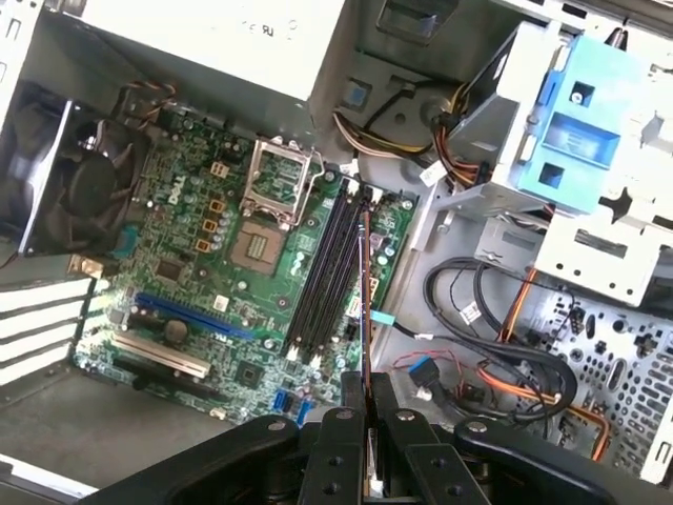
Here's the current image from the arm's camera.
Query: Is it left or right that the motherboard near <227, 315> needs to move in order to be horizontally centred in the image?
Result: right
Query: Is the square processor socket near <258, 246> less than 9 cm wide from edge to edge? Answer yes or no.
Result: yes
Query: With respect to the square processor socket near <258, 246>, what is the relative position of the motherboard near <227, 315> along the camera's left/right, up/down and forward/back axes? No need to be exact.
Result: 3 cm to the left, then 6 cm down, then 0 cm forward
